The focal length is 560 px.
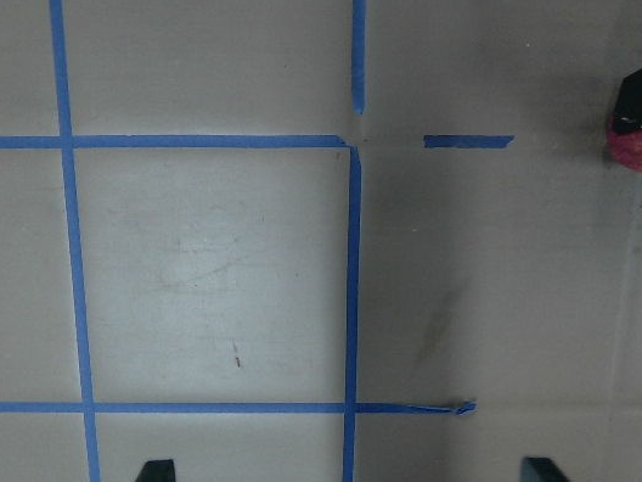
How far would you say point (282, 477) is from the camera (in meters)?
0.521

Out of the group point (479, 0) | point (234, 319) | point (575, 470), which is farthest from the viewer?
point (575, 470)

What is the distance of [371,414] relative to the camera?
51.1cm

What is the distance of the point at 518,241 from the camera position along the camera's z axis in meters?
0.485

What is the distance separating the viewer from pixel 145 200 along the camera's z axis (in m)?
0.472

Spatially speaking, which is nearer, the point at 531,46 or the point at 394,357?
the point at 531,46

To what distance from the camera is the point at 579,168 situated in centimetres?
47.5

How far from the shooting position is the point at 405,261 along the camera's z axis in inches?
19.13

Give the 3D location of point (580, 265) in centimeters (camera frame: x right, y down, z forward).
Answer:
(22.4, 2.2, 49.0)

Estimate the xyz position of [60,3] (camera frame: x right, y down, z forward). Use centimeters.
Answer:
(-20.5, -18.7, 44.2)

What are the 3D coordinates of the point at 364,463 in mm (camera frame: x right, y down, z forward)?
(40, 208, 520)

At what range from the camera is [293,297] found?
0.490m

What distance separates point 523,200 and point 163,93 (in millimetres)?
310

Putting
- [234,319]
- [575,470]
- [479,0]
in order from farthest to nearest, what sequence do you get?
[575,470]
[234,319]
[479,0]

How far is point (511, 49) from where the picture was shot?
0.456 meters

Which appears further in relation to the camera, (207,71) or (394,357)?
(394,357)

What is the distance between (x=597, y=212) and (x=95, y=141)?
424 millimetres

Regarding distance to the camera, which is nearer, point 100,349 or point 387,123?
point 387,123

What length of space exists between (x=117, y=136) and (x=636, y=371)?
1.635 ft

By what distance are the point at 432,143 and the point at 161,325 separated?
11.06 inches

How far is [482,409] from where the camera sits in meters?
0.513

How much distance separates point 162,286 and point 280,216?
12.0cm

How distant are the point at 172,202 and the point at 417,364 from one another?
0.846 ft
